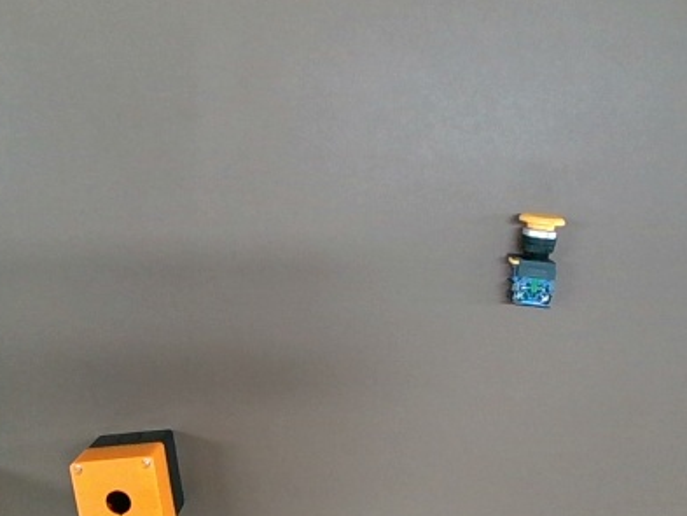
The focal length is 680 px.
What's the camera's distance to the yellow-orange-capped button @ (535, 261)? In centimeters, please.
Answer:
About 56.9 centimeters.
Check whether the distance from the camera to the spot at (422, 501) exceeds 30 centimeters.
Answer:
Yes.
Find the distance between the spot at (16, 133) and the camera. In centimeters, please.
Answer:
About 59.5 centimeters.
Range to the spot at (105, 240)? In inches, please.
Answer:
About 23.8 inches.
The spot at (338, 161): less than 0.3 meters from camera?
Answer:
No.
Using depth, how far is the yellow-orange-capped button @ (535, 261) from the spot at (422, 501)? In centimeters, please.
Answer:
About 24.9 centimeters.
